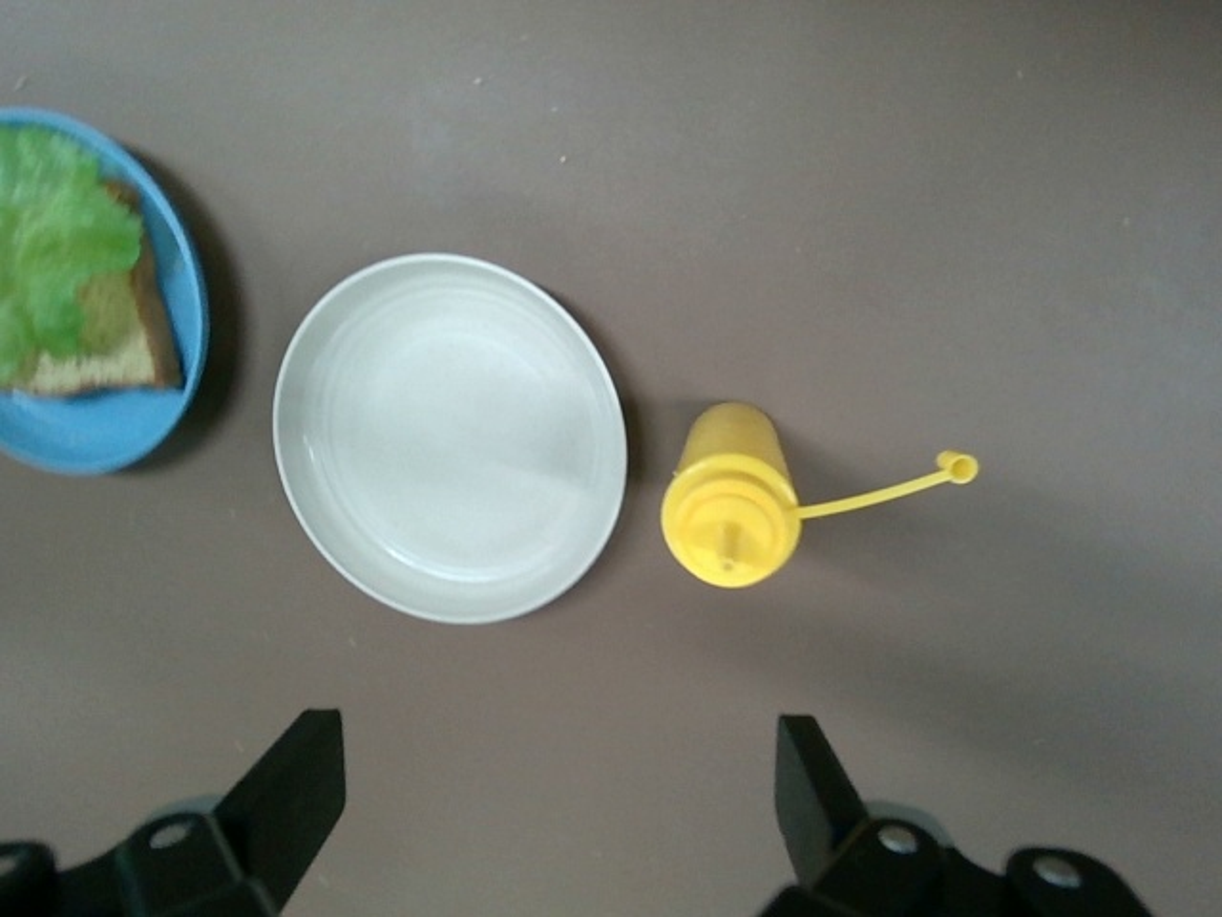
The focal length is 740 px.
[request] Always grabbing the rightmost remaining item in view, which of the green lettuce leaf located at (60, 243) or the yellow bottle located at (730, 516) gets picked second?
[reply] The green lettuce leaf.
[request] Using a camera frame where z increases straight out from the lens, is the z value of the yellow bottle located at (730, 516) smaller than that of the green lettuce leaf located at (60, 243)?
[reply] Yes.
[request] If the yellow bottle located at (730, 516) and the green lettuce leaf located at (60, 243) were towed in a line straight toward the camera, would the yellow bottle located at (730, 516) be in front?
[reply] Yes.
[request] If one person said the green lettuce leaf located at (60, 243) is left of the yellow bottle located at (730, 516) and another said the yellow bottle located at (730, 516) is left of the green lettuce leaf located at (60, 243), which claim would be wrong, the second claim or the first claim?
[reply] The second claim.
